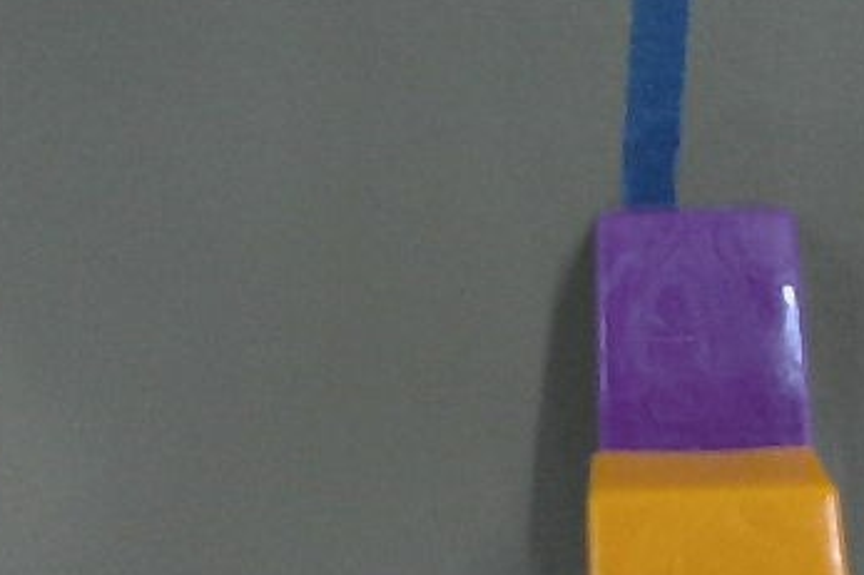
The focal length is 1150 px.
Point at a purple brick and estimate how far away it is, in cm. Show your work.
Position in the image: (703, 344)
Edges: (598, 332), (799, 327)
Size in pixels = sqrt((799 - 598)^2 + (332 - 327)^2) = 201 px
Actual size ≈ 3.1 cm
Distance = focal length * actual size / size in pixels = 1150 * 3.1 / 201 = 17.7 cm
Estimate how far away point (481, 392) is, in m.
0.201
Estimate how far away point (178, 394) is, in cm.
20.3
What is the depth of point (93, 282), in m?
0.202
